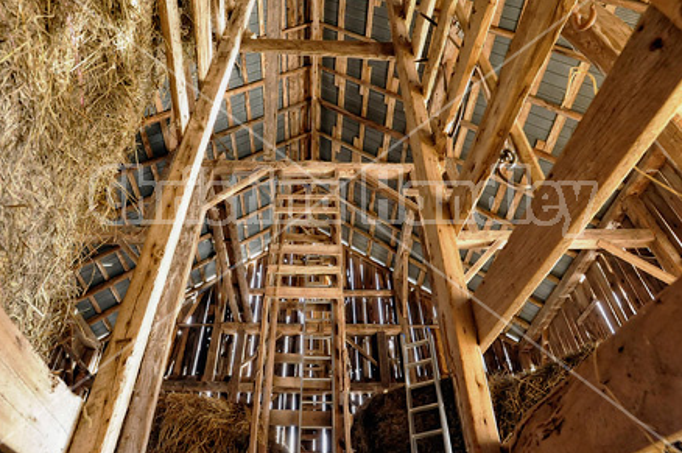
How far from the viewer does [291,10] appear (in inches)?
307

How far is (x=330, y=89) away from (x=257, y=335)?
5974mm

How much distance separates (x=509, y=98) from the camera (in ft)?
5.63

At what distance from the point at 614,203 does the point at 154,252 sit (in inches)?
276

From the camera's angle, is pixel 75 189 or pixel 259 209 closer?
pixel 75 189

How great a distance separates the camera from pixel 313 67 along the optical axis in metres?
8.43

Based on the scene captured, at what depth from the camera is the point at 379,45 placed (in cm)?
375

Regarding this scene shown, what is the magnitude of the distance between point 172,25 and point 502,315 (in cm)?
225

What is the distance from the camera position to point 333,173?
6856 millimetres

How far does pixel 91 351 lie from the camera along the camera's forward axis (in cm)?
882

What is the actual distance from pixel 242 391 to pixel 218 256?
3076 mm

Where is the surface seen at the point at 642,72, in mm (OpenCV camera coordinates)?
(699, -361, 1004)

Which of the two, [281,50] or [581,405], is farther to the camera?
[281,50]

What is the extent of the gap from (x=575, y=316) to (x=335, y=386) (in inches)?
212

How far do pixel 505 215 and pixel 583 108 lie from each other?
263 centimetres

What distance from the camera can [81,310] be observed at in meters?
8.76

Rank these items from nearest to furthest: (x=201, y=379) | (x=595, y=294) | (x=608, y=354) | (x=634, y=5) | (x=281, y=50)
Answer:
(x=608, y=354) < (x=281, y=50) < (x=634, y=5) < (x=595, y=294) < (x=201, y=379)

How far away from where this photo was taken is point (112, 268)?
8.76 metres

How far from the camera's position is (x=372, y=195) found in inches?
411

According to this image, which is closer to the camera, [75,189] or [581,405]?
[581,405]

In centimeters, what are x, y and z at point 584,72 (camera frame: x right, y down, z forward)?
(323, -206, 571)

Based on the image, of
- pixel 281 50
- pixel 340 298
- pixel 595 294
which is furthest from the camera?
pixel 595 294

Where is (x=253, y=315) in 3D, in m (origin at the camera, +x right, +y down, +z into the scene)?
(-2.19, 2.16, 10.92)
